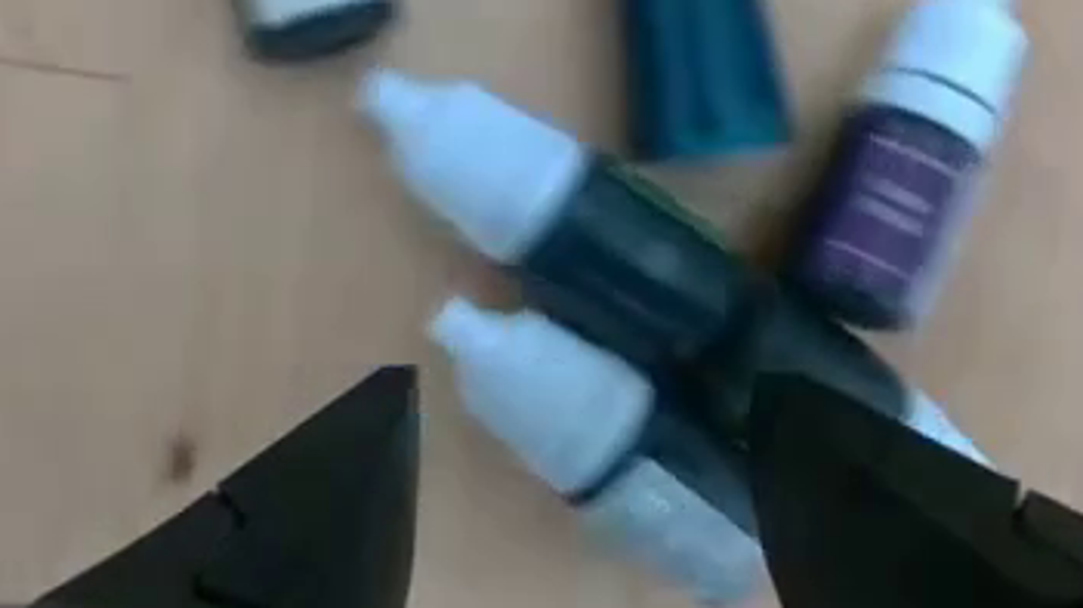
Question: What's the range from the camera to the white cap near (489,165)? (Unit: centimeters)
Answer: Its depth is about 10.5 cm.

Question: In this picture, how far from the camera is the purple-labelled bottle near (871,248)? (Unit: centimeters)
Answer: Around 11.2 cm.

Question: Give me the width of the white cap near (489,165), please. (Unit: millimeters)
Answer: That'd be about 14 mm.

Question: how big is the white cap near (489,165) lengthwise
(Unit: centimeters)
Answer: About 2.6 cm, I think.

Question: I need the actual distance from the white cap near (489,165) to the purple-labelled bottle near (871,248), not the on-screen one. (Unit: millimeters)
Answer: Somewhere around 45 mm.

